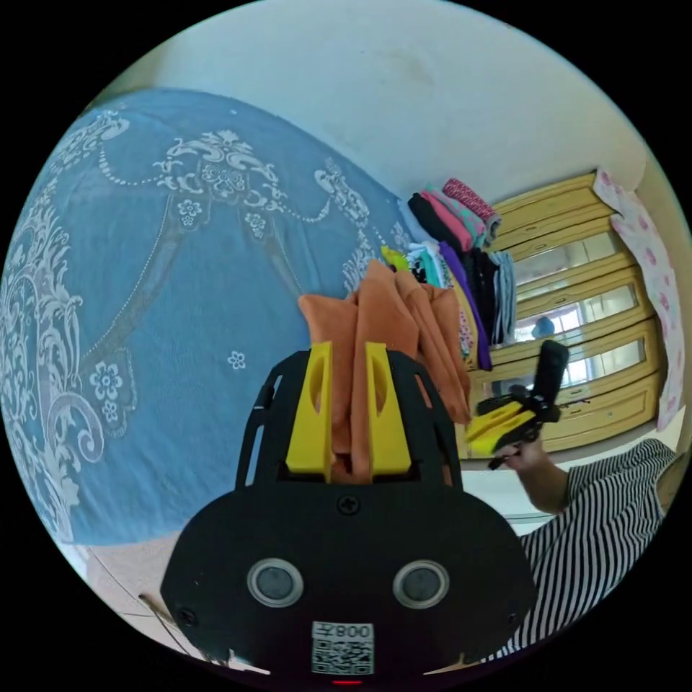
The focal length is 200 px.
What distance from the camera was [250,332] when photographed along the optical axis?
293 mm

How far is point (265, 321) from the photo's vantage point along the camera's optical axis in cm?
31.6

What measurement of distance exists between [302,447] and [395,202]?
151.0 cm

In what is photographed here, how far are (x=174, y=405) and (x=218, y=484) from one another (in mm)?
116

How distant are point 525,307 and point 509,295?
0.762m

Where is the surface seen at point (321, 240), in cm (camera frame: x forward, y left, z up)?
(47.0, 7.1, 28.8)

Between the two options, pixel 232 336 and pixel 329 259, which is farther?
pixel 329 259

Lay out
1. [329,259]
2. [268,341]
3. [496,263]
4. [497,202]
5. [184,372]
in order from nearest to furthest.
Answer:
[184,372] < [268,341] < [329,259] < [496,263] < [497,202]

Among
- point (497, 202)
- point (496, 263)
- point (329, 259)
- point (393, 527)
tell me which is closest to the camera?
point (393, 527)

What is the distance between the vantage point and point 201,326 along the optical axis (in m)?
0.238

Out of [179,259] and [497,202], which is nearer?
[179,259]

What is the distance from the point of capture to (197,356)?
22.8cm

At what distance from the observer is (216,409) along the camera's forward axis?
230mm

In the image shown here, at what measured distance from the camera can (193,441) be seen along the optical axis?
0.196m

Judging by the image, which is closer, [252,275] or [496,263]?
[252,275]

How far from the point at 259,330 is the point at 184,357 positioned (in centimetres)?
12.3

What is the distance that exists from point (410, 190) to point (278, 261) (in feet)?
4.679

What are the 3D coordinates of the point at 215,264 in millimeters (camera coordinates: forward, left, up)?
(265, 216, 143)

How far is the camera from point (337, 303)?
36.3cm

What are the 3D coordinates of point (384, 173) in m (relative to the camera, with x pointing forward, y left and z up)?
(0.986, -0.222, 1.152)

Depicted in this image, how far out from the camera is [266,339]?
0.310 metres

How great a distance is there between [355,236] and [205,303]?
523 millimetres

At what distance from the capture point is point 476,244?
1.017 metres
